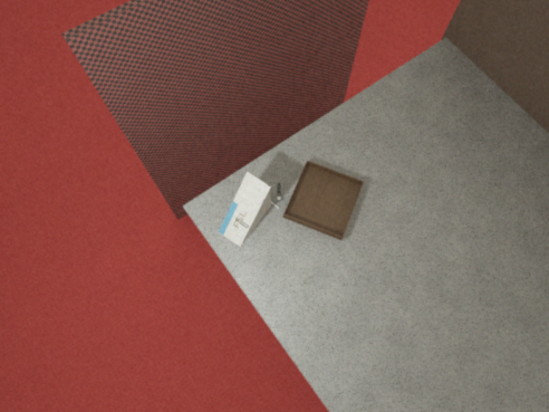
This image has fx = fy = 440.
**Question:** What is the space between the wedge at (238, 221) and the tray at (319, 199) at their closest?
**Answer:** about 1.5 in

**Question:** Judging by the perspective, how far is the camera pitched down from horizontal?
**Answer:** about 69°

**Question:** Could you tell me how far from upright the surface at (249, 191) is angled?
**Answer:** about 47°

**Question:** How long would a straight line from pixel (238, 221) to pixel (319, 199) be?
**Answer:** about 8.0 in

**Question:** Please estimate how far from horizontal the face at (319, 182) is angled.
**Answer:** about 0°

